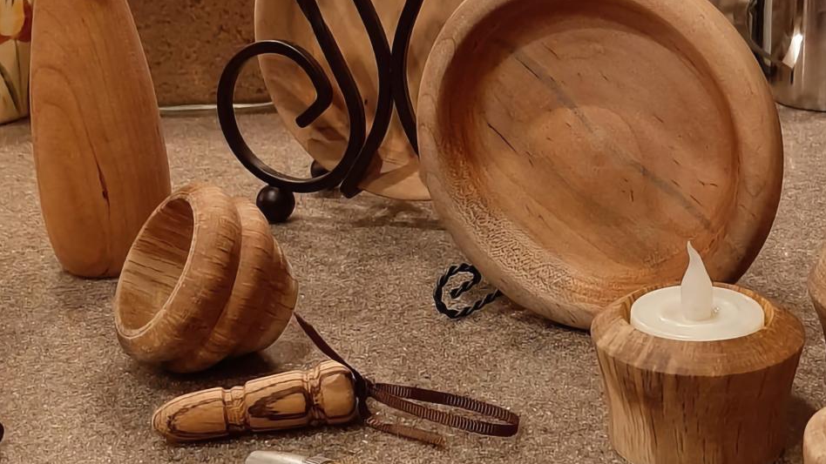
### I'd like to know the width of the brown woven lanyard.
0.6 inches

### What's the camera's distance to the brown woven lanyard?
19.8 inches

